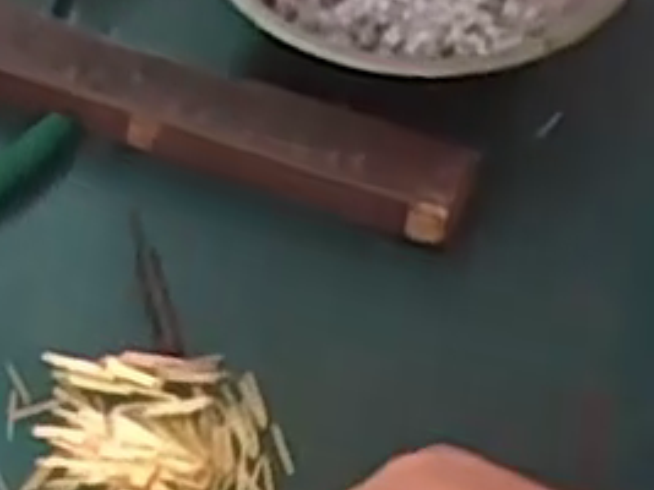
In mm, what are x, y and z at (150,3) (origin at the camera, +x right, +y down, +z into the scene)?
(-62, -85, 532)

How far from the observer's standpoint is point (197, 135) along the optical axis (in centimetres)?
43.5

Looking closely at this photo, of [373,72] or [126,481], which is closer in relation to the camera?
[126,481]

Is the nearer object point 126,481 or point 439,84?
point 126,481

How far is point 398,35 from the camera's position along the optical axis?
0.478 m

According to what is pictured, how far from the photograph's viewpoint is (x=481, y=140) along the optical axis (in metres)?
0.437

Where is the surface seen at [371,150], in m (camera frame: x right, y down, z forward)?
(0.012, -0.027, 0.433)

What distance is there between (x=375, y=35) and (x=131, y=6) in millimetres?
100

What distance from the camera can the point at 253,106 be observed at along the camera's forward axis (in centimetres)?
43.8

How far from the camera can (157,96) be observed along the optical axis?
1.440 ft

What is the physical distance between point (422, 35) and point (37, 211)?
0.133 meters

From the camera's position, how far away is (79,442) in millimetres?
370

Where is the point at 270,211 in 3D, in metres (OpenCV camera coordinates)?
(-0.016, -0.009, 0.436)

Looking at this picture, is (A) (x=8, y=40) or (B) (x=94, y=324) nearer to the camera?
(B) (x=94, y=324)

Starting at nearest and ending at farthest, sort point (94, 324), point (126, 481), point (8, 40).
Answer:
point (126, 481) < point (94, 324) < point (8, 40)

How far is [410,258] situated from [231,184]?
0.056m

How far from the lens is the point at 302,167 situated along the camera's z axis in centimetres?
43.1

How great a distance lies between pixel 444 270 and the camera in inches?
16.65

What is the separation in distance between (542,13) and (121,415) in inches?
8.00

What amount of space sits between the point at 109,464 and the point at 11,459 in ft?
0.080

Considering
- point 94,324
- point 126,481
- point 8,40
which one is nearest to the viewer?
point 126,481

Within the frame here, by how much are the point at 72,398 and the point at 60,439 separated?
0.013 meters

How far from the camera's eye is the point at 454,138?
17.33 inches
